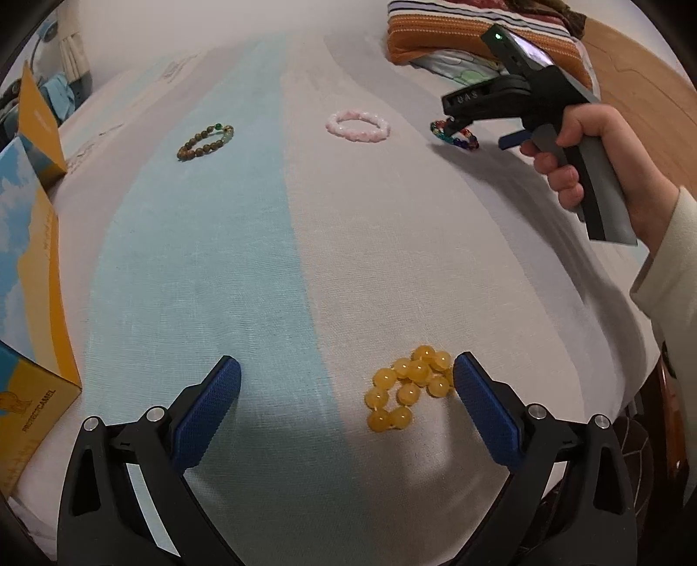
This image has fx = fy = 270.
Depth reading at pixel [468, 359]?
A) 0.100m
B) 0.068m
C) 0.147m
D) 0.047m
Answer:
A
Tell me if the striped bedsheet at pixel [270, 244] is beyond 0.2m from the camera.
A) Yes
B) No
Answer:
B
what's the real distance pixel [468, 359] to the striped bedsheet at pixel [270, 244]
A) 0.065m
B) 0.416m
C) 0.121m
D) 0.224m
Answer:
C
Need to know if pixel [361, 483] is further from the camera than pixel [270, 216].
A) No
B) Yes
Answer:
A
